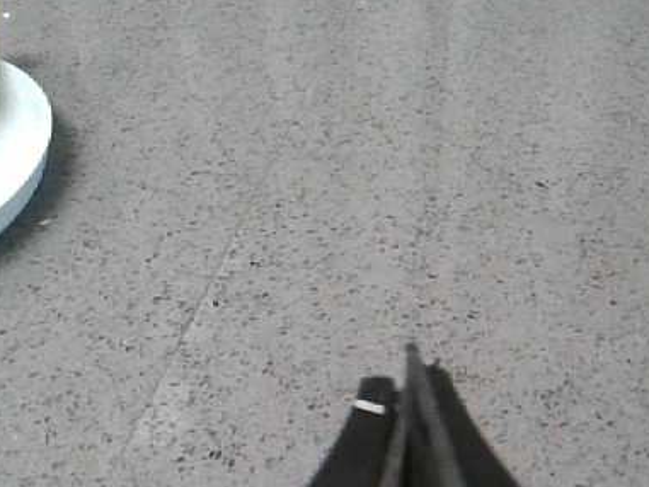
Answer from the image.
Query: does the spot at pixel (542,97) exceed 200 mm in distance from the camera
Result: yep
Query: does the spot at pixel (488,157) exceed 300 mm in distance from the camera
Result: yep
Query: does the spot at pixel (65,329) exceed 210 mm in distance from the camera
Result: yep
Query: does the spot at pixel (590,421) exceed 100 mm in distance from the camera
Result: yep
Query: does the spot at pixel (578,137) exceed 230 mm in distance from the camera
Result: yep
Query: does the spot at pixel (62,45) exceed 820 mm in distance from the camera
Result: nope
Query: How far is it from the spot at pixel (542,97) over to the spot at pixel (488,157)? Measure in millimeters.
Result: Straight line: 61 mm.
